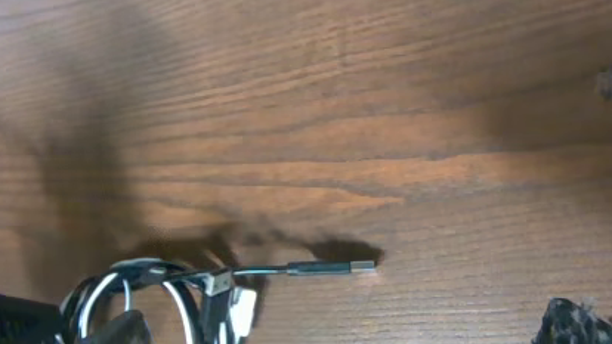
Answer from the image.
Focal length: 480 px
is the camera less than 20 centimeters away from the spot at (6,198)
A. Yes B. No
B
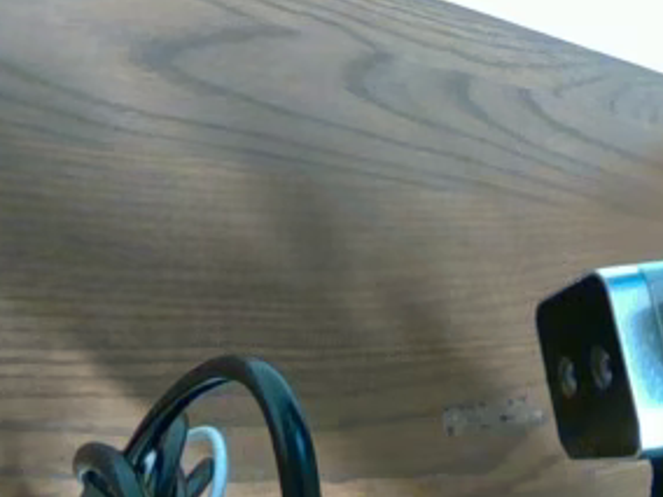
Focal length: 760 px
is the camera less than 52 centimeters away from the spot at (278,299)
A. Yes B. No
A
